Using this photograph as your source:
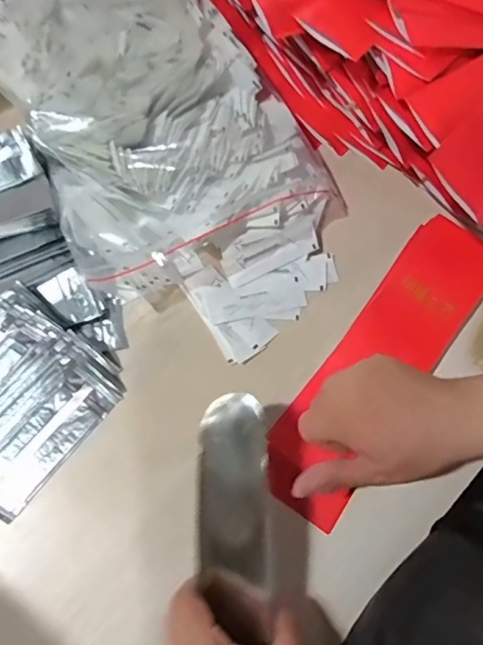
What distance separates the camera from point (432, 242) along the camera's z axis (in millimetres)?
449

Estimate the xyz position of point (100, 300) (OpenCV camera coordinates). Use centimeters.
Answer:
(-12.4, -2.0, 42.7)

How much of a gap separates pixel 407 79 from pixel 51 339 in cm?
38.1

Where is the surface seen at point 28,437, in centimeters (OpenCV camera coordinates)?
(-16.7, 9.0, 38.5)

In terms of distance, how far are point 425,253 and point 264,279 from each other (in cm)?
15.6

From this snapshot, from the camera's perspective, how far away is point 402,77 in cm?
41.0

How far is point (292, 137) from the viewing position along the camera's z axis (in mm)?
465

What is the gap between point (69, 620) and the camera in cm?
36.2

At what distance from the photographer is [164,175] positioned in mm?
424

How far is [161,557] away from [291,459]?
12.6 centimetres

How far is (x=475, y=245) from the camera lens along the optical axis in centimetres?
44.5

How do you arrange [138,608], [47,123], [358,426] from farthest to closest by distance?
[47,123], [138,608], [358,426]

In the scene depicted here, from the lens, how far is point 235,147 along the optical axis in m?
0.444

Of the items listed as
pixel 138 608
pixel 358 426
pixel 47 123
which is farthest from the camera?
pixel 47 123

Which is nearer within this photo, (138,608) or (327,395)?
(327,395)

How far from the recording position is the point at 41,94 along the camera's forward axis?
0.417 metres

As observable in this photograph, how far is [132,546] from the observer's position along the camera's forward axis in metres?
0.381

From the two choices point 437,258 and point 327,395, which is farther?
point 437,258

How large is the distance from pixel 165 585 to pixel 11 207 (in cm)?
35.0

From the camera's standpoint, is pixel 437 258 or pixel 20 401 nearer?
pixel 20 401

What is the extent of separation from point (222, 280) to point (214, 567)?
0.237 meters

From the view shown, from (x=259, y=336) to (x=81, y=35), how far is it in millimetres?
323

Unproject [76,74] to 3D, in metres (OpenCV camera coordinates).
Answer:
(-0.147, -0.221, 0.424)
